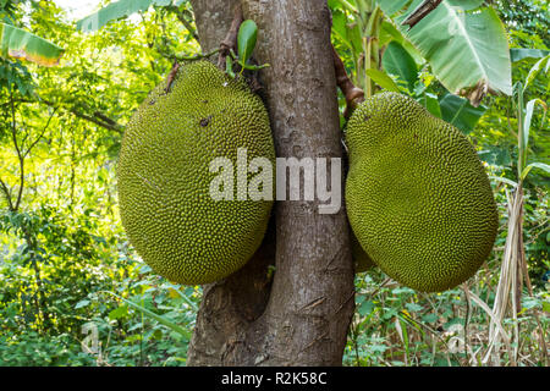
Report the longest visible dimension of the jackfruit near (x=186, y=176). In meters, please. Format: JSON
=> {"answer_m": 0.39}
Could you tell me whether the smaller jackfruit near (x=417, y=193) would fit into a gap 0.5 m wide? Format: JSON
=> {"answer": true}
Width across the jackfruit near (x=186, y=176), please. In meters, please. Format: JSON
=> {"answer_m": 0.27}
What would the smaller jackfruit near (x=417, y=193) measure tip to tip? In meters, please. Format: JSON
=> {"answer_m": 0.37}
